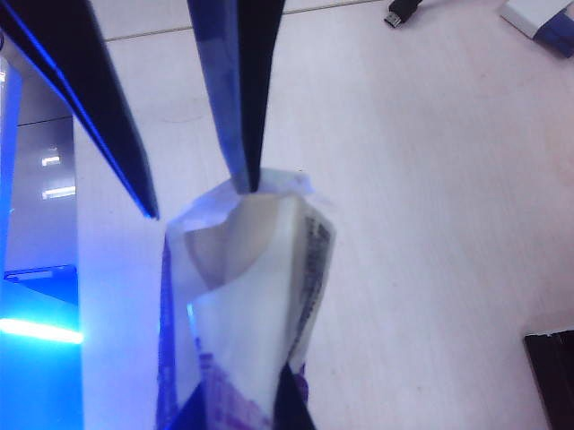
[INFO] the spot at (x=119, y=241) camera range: 32.4 centimetres
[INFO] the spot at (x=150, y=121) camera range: 35.7 centimetres
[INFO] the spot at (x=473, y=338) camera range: 30.2 centimetres
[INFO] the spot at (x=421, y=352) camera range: 29.9 centimetres
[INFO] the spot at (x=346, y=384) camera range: 29.3 centimetres
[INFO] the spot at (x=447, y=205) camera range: 33.3 centimetres
